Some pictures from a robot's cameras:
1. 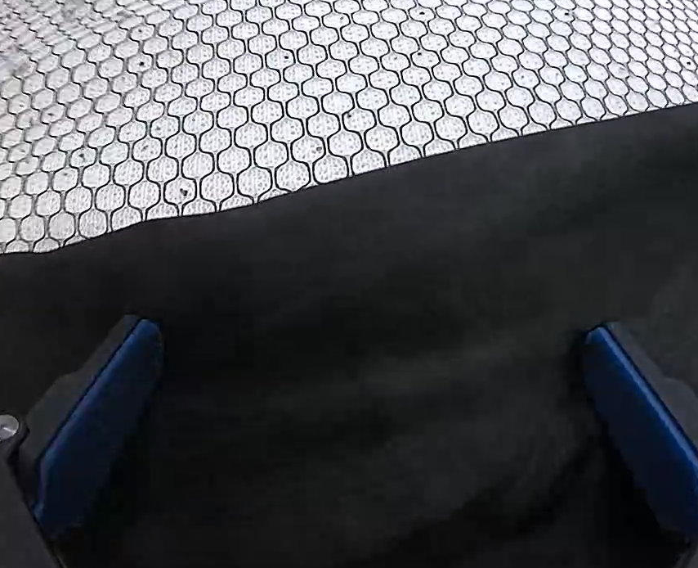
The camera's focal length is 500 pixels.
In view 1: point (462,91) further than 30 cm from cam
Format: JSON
{"estimate": false}
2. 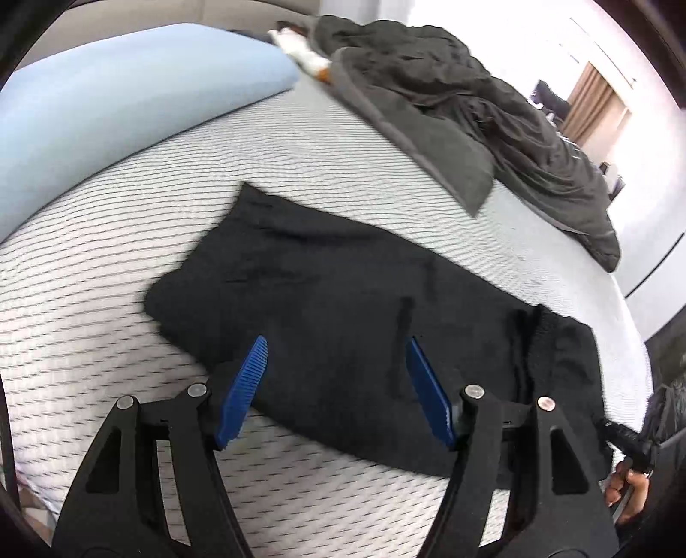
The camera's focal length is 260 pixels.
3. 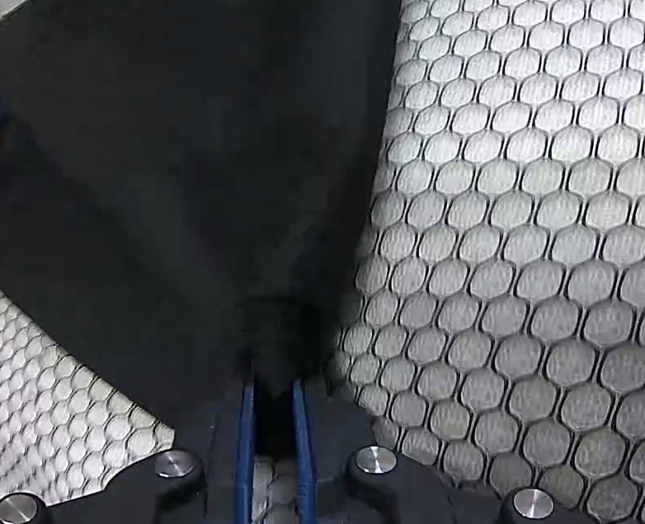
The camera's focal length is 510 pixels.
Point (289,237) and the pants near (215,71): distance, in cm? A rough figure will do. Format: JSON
{"estimate_cm": 8}
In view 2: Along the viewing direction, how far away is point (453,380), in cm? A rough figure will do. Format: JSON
{"estimate_cm": 8}
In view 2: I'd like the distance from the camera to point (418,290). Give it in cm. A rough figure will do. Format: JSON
{"estimate_cm": 26}
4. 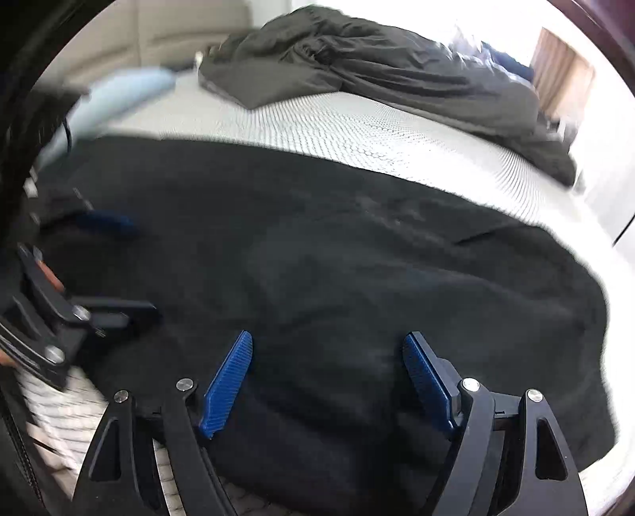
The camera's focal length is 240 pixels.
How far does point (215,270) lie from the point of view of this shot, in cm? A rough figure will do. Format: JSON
{"estimate_cm": 14}
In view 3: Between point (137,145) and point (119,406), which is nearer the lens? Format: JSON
{"estimate": "point (119,406)"}
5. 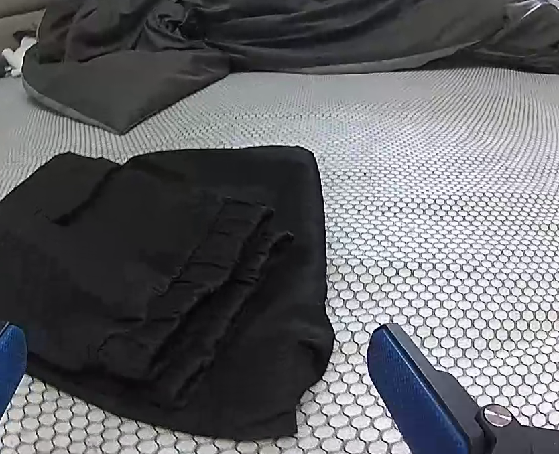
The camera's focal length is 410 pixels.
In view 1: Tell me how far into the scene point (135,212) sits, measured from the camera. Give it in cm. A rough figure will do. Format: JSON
{"estimate_cm": 14}
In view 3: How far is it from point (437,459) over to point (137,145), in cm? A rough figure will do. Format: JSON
{"estimate_cm": 15}
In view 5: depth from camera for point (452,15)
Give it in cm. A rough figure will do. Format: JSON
{"estimate_cm": 114}
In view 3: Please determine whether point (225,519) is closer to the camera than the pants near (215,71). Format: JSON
{"estimate": true}
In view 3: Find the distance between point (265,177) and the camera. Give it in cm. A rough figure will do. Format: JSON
{"estimate_cm": 15}
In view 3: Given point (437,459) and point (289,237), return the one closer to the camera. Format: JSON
{"estimate": "point (437,459)"}
